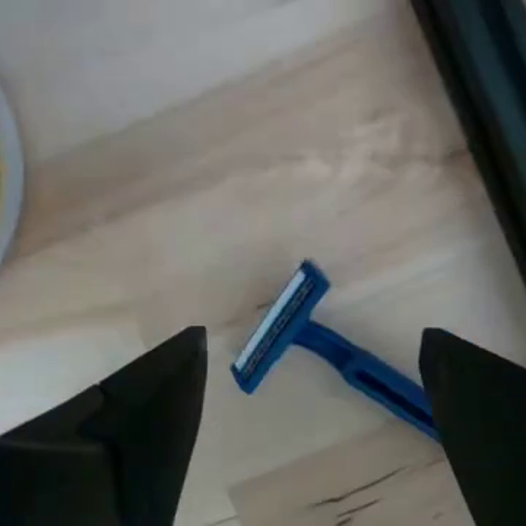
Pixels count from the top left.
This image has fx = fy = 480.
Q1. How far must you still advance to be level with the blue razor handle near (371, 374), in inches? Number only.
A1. 0.9

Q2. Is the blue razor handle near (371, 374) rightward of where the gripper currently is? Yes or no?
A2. yes

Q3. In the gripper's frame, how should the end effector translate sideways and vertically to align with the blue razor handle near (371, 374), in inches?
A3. right: 0.8, then down: 0.9

